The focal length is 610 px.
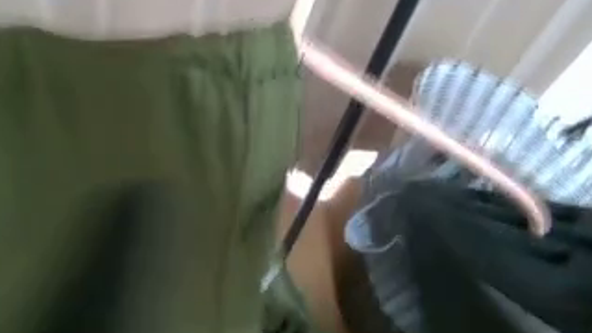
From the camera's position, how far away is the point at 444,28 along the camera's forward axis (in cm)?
111.8

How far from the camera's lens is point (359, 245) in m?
0.94

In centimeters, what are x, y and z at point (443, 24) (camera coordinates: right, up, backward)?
(24.8, 24.3, -111.1)

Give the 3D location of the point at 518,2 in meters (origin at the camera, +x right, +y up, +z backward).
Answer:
(0.387, 0.287, -1.151)

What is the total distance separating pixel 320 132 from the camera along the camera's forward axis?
1232mm

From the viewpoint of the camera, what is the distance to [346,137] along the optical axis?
90.0 centimetres

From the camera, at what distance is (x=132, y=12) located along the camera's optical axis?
2.534 ft

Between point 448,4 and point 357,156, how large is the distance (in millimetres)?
397

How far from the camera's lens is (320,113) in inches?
46.58

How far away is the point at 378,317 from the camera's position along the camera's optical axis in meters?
1.11

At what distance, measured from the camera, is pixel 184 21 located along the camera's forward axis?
2.590ft

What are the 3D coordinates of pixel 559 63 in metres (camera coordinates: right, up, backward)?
(0.580, 0.226, -1.456)

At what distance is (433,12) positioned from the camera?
1.07 m
